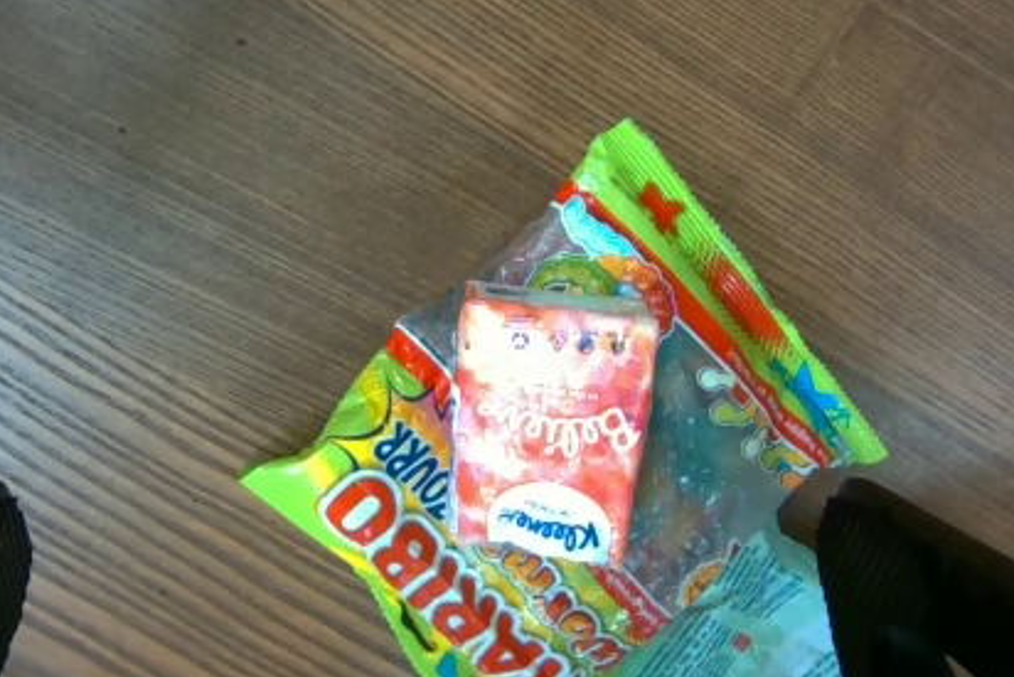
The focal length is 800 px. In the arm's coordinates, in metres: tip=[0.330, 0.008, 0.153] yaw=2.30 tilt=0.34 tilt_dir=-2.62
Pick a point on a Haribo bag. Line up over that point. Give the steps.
Haribo bag: at (500, 614)
Spot straight below the gripper: (389, 281)
Error right in the image ≈ 0.034 m
Error up in the image ≈ -0.101 m
Image right, in the arm's axes = (cos(yaw), sin(yaw)) = (cos(2.30), sin(2.30)) = (-0.666, 0.746)
Image up, in the arm's axes = (-sin(yaw), cos(yaw)) = (-0.746, -0.666)
Move = error right × image right + error up × image up = 0.034 × (-0.666, 0.746) + (-0.101) × (-0.746, -0.666) = (0.053, 0.093) m
New position = tip + move = (0.330, 0.008) + (0.053, 0.093) = (0.383, 0.101) m
Length of the move = √(0.053² + 0.093²) = 0.107 m
Lined up already (within 0.02 m)? 0.107 ≥ 0.02, so no
